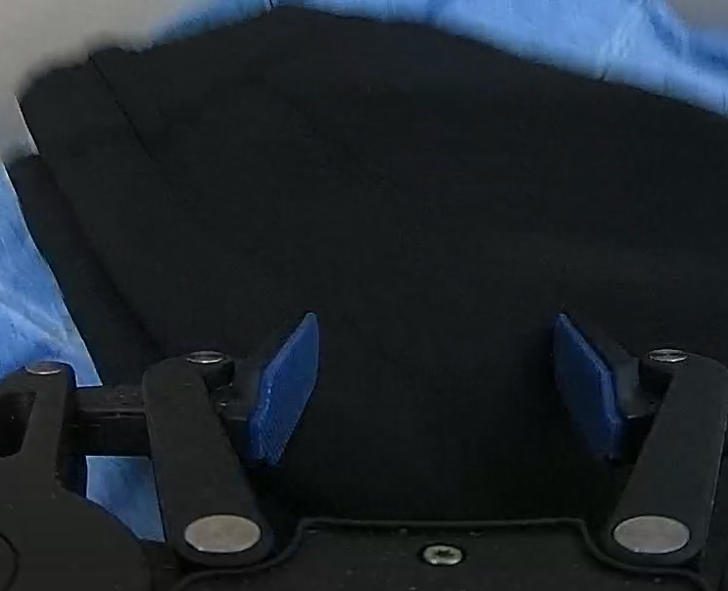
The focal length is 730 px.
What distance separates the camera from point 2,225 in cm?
23.3

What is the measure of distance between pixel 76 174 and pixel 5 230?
0.050 meters

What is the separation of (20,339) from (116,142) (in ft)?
0.231

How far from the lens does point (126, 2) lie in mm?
301

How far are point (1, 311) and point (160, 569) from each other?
0.177 metres

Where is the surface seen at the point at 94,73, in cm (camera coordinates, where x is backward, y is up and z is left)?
(-25.1, 7.8, 10.3)

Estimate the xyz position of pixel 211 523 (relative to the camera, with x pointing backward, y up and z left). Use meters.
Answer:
(-0.068, -0.023, 0.015)

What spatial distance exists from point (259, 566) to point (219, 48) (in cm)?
23.7

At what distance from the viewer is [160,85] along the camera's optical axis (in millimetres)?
246

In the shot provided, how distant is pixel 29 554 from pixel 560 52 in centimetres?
36.6

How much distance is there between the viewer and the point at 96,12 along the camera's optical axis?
0.290 m

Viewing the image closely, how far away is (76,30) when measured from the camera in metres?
0.283

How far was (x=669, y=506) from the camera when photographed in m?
0.066

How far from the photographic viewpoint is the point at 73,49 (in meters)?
0.282

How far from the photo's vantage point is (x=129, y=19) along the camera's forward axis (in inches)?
11.86

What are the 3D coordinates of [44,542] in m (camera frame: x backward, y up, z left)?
(-0.063, -0.025, 0.031)

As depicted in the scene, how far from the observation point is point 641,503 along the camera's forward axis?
67 mm
